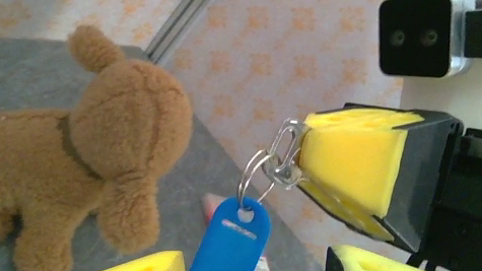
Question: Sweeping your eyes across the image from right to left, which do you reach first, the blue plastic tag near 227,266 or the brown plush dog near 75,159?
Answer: the blue plastic tag

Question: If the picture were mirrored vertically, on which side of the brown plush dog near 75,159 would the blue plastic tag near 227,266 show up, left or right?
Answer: right

